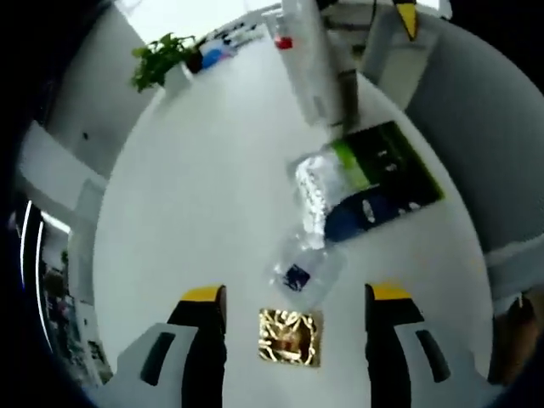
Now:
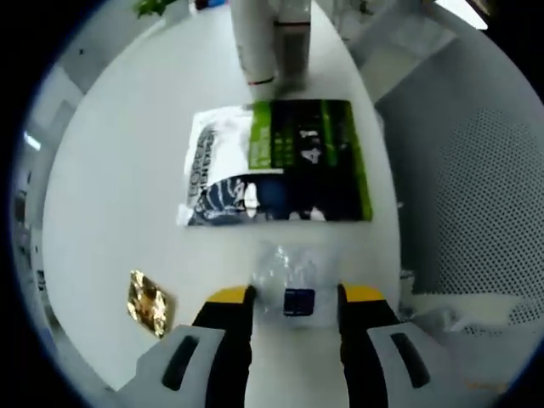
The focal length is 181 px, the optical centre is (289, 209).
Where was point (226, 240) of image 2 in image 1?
[359, 246]
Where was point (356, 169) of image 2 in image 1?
[421, 167]
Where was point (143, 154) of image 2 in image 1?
[238, 204]
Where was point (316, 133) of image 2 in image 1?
[386, 151]
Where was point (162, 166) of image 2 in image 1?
[270, 209]
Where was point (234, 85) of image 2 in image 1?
[301, 130]
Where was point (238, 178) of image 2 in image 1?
[351, 199]
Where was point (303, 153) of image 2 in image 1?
[387, 168]
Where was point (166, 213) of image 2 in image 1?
[293, 246]
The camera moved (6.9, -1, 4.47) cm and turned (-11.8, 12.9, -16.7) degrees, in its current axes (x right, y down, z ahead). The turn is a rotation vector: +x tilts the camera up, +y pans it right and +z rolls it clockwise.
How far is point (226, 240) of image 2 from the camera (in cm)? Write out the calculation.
In image 1: (359, 246)
Lens distortion: too large to triangulate
Estimated depth ≈ 13.0 cm
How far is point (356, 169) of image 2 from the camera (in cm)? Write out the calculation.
In image 1: (421, 167)
Lens distortion: too large to triangulate
Estimated depth ≈ 13.9 cm
